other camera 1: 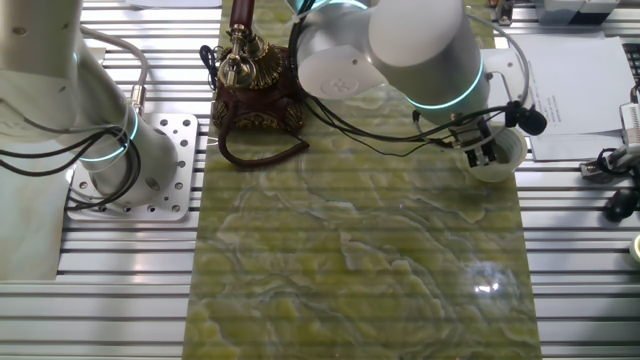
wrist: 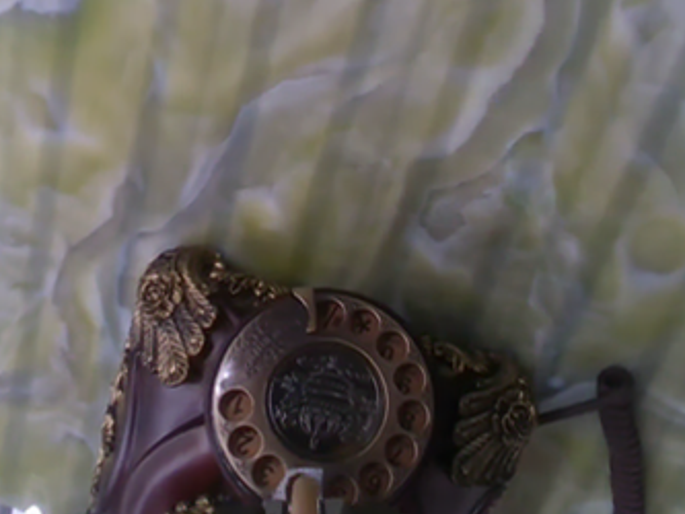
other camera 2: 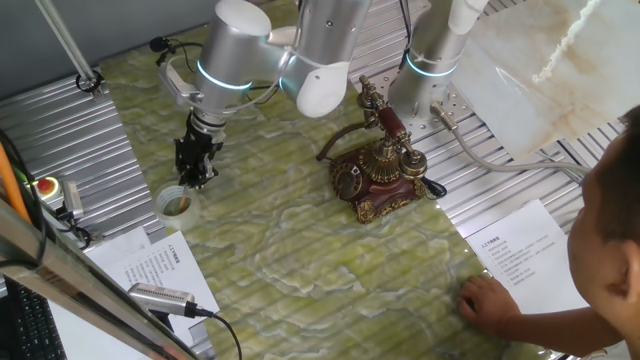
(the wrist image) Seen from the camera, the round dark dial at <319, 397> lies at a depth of 34.3 cm.
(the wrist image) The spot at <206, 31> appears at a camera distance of 37.5 cm.
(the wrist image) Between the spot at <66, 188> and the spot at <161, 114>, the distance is 6.0 cm.
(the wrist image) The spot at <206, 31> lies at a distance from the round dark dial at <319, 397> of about 15.4 cm.
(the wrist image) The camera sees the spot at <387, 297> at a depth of 41.7 cm.
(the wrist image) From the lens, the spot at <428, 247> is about 40.3 cm away.
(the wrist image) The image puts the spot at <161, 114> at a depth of 39.3 cm.
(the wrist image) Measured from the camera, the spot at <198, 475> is 36.9 cm away.
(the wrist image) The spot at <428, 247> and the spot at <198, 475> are 13.6 cm apart.
